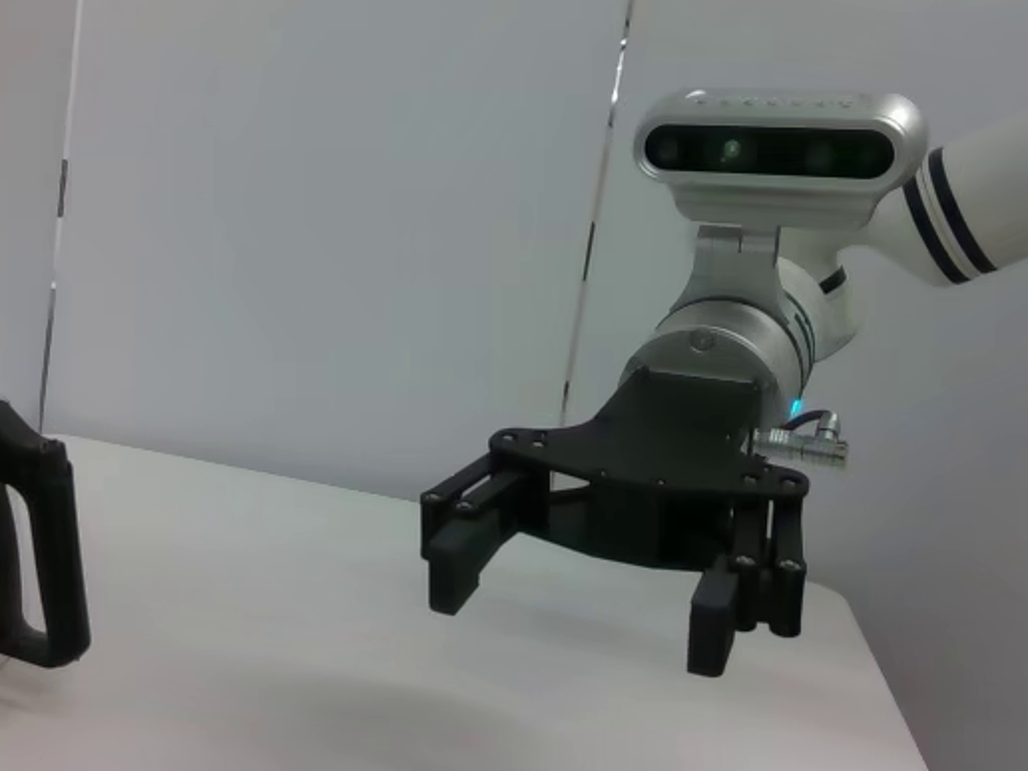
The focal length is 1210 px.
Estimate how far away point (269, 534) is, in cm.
75.6
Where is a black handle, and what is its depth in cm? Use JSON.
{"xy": [2, 455], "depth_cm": 48.4}
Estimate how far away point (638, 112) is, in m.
0.820
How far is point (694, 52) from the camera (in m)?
0.808
